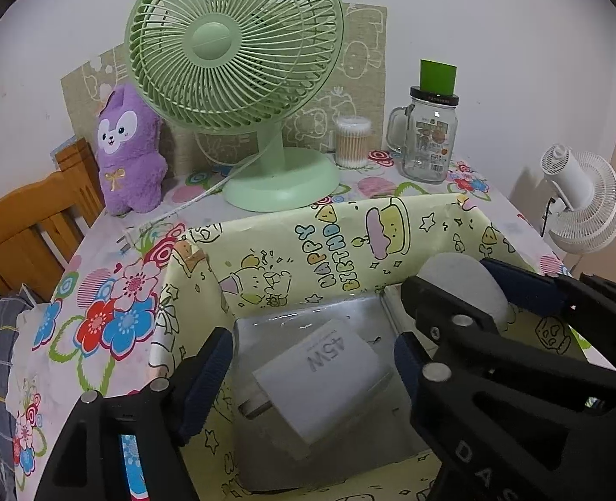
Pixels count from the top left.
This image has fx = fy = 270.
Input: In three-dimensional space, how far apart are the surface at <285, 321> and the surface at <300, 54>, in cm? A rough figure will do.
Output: Approximately 22cm.
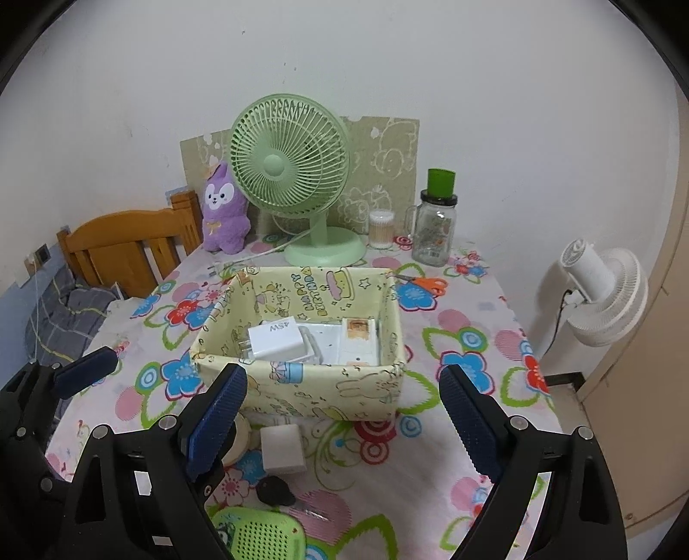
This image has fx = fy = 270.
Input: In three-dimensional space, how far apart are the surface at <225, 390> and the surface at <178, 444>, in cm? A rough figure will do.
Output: Approximately 3cm.
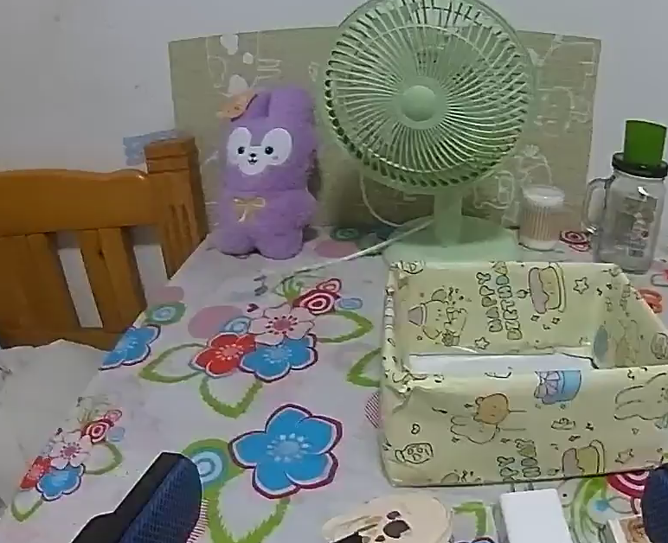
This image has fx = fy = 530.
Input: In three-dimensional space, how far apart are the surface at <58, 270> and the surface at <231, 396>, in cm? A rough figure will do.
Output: Approximately 60cm.
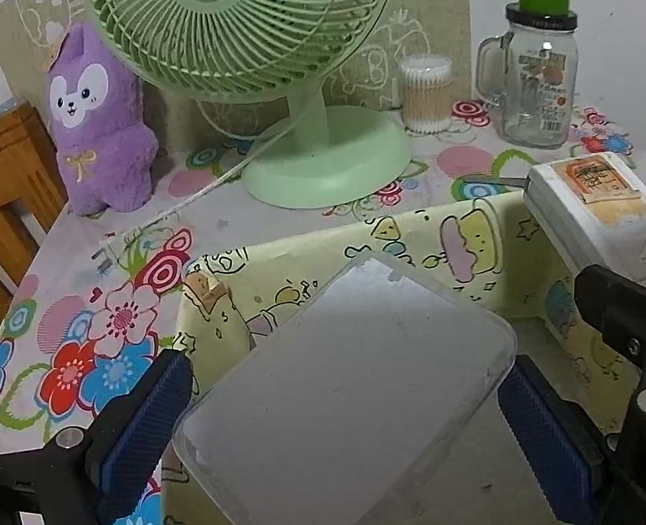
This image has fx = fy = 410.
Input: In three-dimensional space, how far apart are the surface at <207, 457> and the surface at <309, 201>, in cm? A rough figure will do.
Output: Approximately 28cm.
